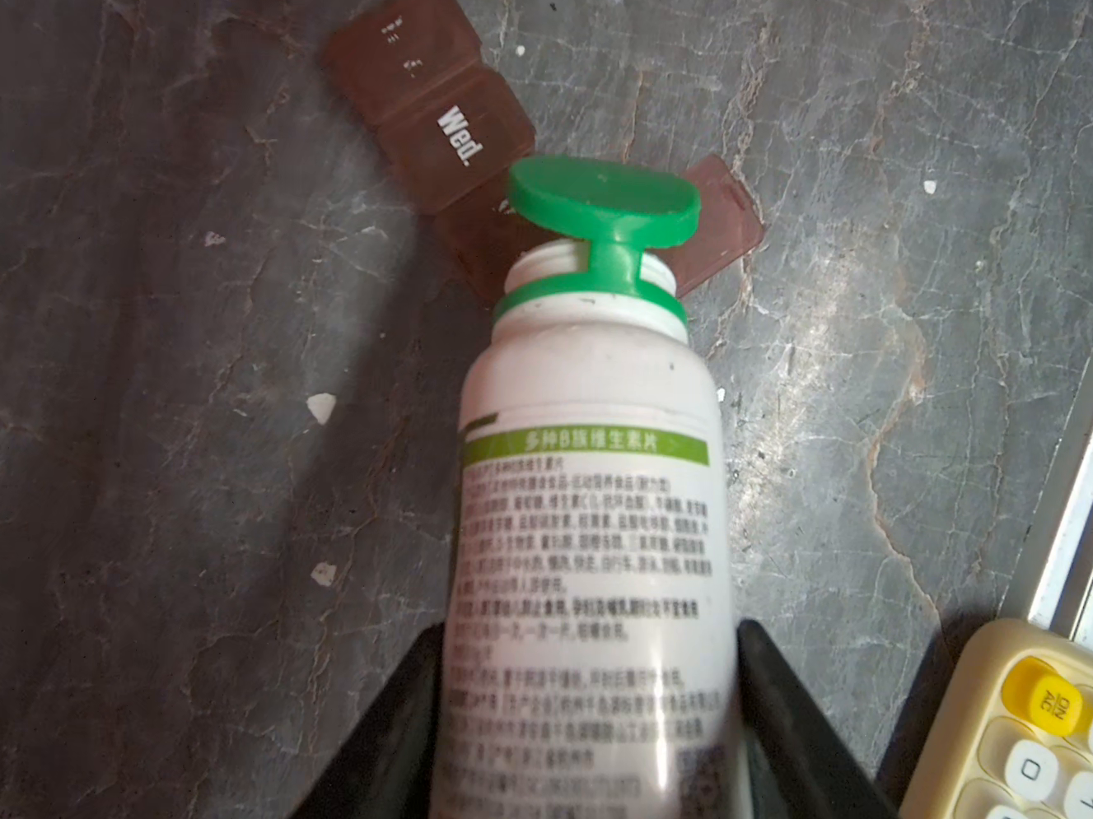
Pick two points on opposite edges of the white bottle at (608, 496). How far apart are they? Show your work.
Real size ≈ 4.3 cm
Opposite edges: (460, 496), (726, 496)
Size in the image = 726 − 460 = 266 px
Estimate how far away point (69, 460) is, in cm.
16.9
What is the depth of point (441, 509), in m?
0.177
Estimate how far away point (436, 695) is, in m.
0.082
